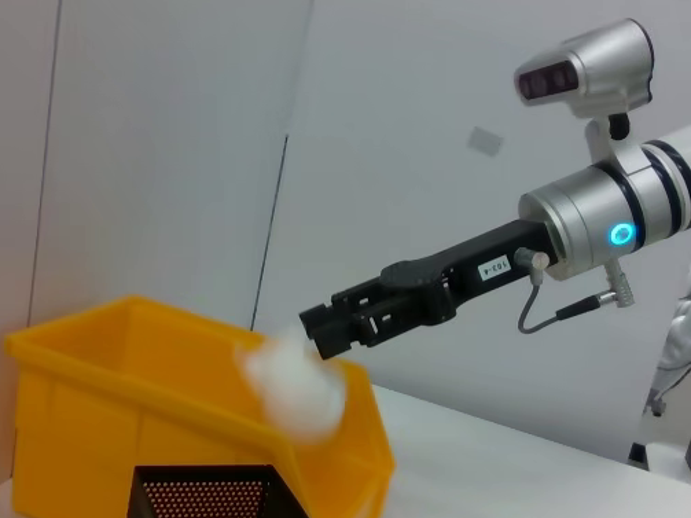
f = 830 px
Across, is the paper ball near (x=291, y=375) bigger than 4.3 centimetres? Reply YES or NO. YES
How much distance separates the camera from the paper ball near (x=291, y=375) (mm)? The paper ball near (x=291, y=375) appears at a camera distance of 532 millimetres.
